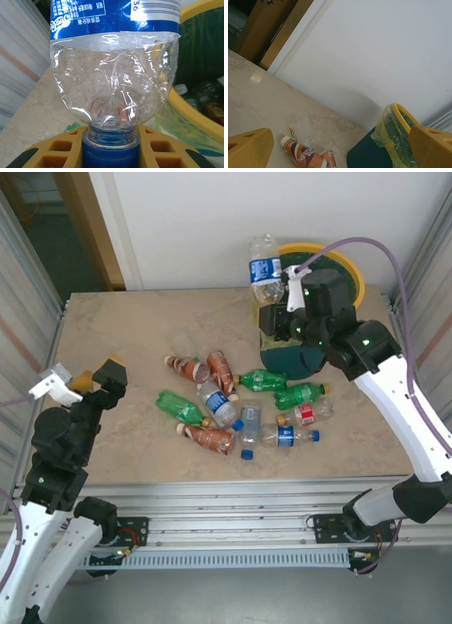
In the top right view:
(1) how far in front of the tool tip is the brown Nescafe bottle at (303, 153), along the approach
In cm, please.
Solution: Approx. 18.3 cm.
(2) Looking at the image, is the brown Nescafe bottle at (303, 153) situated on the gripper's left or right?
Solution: Looks like left.
